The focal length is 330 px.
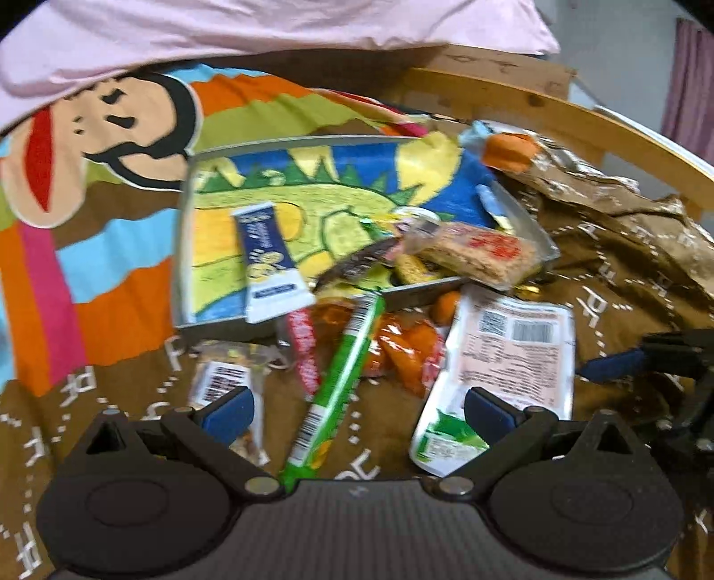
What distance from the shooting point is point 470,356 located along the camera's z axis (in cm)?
22.7

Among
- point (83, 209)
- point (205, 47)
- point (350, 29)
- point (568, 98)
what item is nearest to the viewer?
point (83, 209)

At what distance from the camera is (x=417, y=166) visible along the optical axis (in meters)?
0.422

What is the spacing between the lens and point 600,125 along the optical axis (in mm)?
352

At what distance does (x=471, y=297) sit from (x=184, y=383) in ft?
0.738

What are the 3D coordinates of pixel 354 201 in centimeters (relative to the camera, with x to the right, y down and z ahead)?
(-0.6, -12.1, 35.6)

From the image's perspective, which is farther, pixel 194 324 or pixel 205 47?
pixel 205 47

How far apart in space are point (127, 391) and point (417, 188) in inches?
14.87

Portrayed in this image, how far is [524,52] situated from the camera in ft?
1.737

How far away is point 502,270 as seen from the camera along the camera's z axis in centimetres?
22.7

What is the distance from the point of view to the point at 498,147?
40.7 cm

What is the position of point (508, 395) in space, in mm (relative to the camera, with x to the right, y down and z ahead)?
(97, 57, 198)

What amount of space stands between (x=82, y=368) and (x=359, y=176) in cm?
36.3

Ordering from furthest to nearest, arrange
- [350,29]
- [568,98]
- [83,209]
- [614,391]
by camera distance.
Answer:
[350,29]
[568,98]
[83,209]
[614,391]

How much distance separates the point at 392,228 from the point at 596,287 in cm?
22.8

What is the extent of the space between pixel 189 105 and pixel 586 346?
54.2cm

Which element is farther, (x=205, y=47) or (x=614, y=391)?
(x=205, y=47)

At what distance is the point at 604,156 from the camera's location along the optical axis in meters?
0.376

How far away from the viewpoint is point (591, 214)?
315mm

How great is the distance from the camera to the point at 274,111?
392mm

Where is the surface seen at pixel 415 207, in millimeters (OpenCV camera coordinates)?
(64, -117, 365)

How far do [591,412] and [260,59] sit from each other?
27.87 inches

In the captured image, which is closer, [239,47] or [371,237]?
[371,237]
